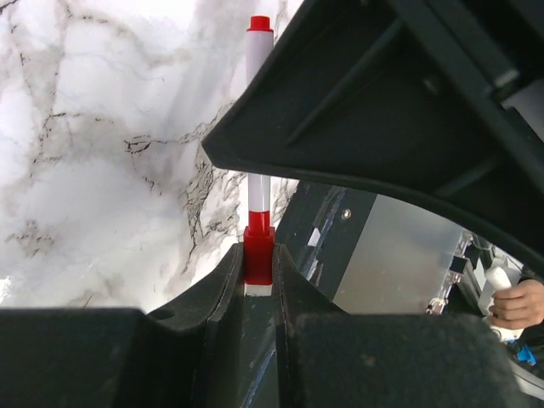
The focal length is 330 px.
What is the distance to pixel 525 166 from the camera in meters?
0.066

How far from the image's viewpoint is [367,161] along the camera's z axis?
0.313 feet

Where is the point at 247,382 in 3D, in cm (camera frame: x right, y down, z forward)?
(-2.2, 14.1, 26.8)

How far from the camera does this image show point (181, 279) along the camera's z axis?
0.663 ft

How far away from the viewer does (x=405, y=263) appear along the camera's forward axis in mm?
464

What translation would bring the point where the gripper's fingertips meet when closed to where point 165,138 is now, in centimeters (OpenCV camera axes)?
(-5.1, -5.5, 2.5)

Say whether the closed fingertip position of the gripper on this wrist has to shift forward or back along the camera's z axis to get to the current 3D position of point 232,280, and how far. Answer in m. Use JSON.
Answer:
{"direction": "back", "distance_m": 0.051}

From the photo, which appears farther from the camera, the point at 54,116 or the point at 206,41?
the point at 206,41

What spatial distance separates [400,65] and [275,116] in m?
0.040

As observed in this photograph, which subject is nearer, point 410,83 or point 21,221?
point 410,83

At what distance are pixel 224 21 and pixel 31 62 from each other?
99 millimetres

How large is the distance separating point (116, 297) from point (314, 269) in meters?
0.174

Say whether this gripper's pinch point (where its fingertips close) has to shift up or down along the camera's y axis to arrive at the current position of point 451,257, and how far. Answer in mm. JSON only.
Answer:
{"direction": "down", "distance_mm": 77}

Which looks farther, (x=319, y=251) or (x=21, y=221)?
(x=319, y=251)

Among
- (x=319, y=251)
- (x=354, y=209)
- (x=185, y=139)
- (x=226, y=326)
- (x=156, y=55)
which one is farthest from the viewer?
(x=354, y=209)

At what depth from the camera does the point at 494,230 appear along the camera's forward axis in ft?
0.247

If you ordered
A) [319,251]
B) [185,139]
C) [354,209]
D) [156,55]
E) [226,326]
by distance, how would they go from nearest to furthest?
[226,326] < [156,55] < [185,139] < [319,251] < [354,209]

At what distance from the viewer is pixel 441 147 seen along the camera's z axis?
3.37 inches

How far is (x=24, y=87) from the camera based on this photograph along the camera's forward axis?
12.8cm

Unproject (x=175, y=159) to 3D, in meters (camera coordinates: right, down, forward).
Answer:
(-0.054, -0.027, 0.181)

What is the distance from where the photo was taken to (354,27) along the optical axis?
0.302 ft

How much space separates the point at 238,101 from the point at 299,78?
23 millimetres

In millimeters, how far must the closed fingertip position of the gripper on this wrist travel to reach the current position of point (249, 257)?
13

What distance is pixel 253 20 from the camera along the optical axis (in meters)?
0.113

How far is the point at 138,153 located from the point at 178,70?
4.7cm

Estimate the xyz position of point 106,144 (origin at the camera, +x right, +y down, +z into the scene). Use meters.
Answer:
(-0.078, -0.030, 0.154)

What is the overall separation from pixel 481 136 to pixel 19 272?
176mm
